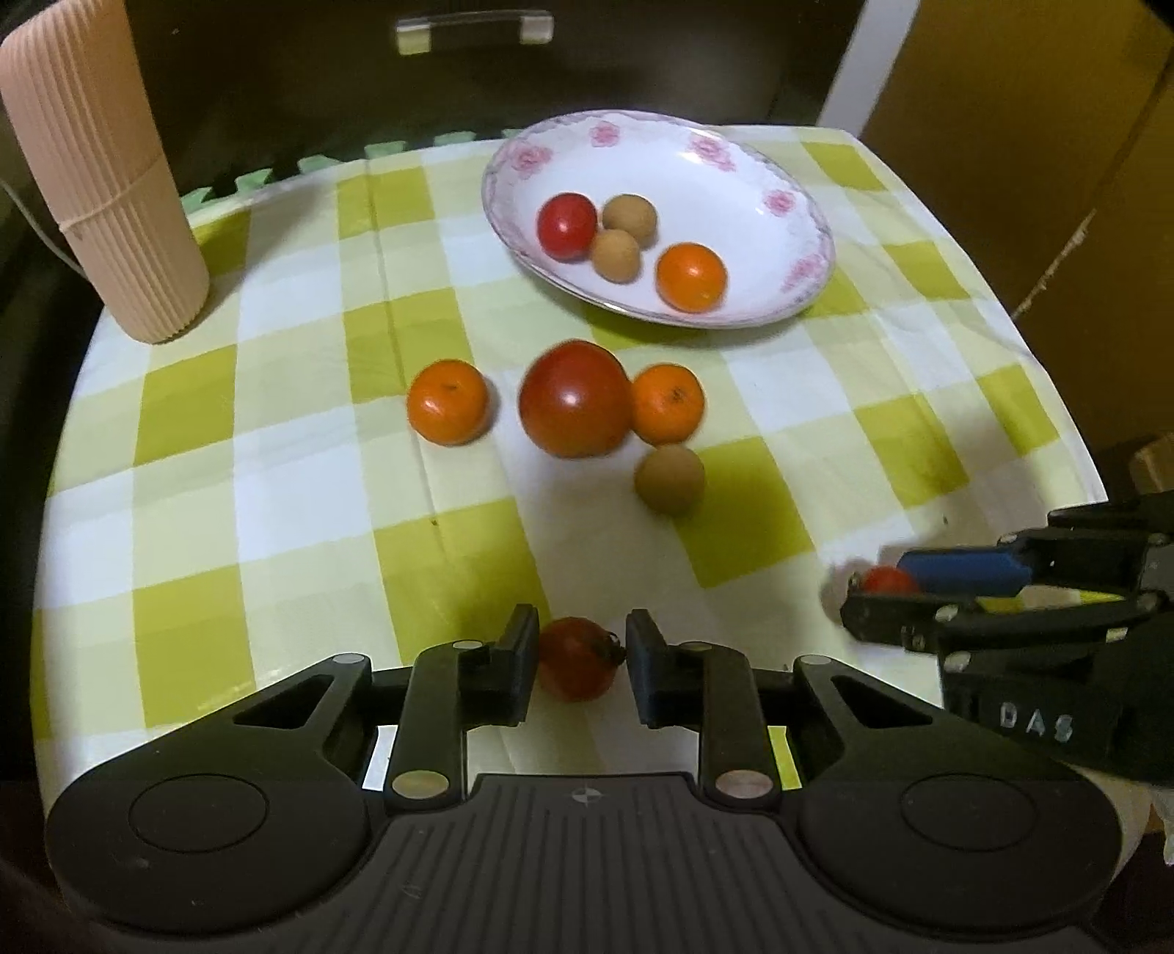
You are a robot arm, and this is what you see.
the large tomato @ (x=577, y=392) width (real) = 4cm
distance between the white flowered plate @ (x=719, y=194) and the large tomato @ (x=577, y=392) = 19cm
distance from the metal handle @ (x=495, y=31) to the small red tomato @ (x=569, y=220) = 15cm
